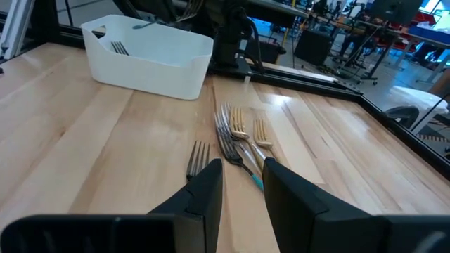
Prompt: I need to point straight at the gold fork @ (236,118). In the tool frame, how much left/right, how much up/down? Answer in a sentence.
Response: It's 0.009 m right and 0.055 m down in the gripper's frame.

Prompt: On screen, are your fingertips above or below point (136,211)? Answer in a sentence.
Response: The fingertips appear above point (136,211) in the picture.

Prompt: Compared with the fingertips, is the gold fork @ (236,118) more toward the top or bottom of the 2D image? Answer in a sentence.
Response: The gold fork @ (236,118) is closer to the top edge than the fingertips.

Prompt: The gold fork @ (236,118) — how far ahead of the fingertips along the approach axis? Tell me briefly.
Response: It's 0.243 m.

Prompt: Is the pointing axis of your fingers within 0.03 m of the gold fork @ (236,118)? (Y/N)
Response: N

